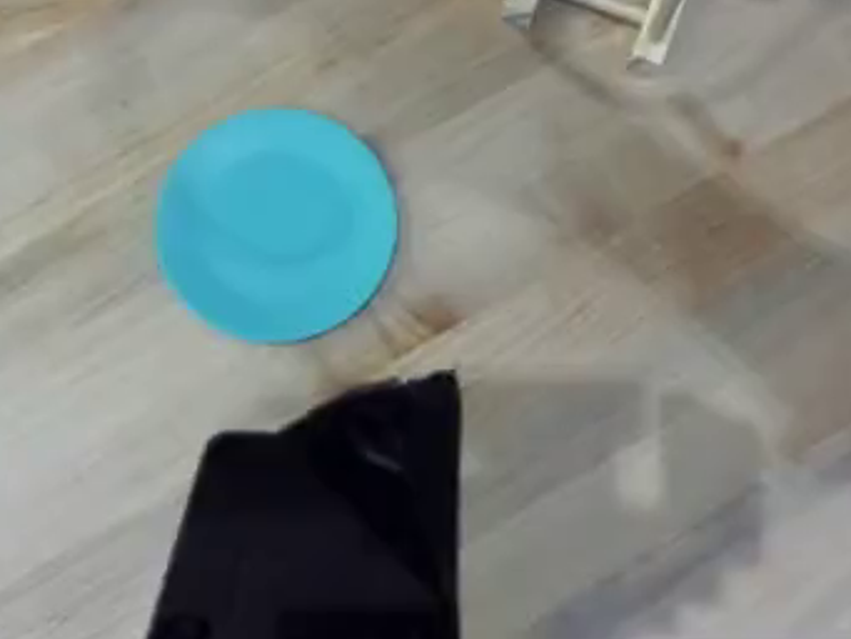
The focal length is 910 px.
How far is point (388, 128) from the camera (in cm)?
45.1
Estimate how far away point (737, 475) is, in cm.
43.1
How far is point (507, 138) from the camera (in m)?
0.452
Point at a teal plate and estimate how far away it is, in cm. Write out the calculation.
Location: (275, 208)
Edge pixels: (155, 224), (398, 224)
Span in the image = 398 − 155 = 243 px
Actual span ≈ 11.5 cm
Depth = focal length × actual span ÷ span in the image = 910 × 11.5 ÷ 243 = 43.1 cm
